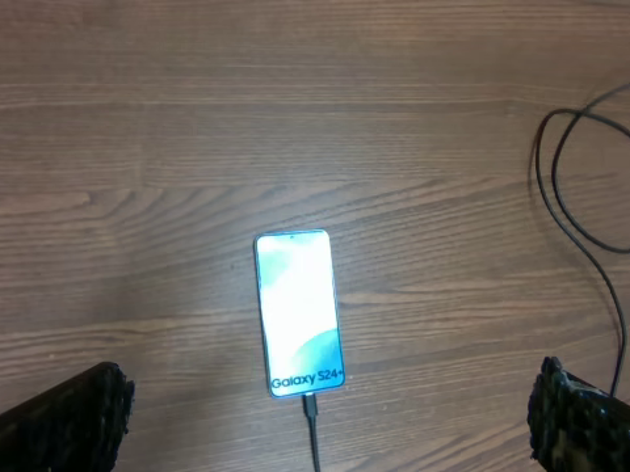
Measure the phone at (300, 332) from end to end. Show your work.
True size ≈ 15.8 cm
Edge pixels: (290, 232), (307, 393)
Size in pixels = √((307 - 290)² + (393 - 232)²) = 162 px
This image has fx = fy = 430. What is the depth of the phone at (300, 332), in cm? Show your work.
Depth = focal length · true size / size in pixels = 430 · 15.8 / 162 = 41.9 cm
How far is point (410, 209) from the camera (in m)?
0.483
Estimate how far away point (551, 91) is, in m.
0.567
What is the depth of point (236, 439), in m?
0.396
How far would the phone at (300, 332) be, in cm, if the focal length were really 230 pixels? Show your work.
Depth = focal length · true size / size in pixels = 230 · 15.8 / 162 = 22.4 cm
